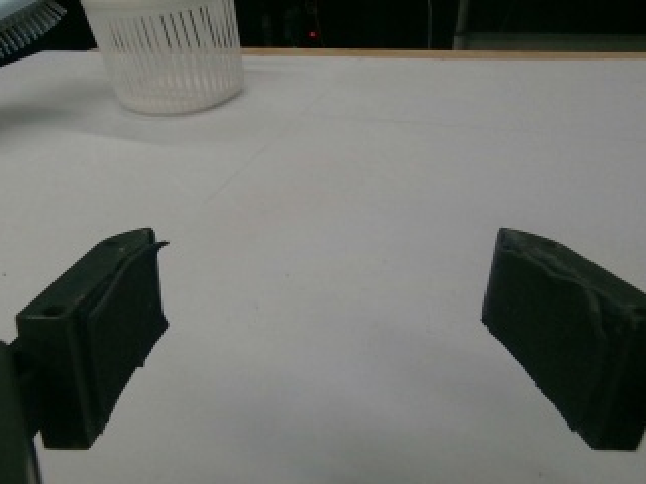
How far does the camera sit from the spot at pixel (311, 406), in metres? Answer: 0.151 metres
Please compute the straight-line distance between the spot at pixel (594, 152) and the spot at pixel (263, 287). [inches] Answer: 8.3 inches
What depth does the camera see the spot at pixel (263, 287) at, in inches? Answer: 7.8 inches
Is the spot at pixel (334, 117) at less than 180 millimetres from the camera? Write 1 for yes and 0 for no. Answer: 0
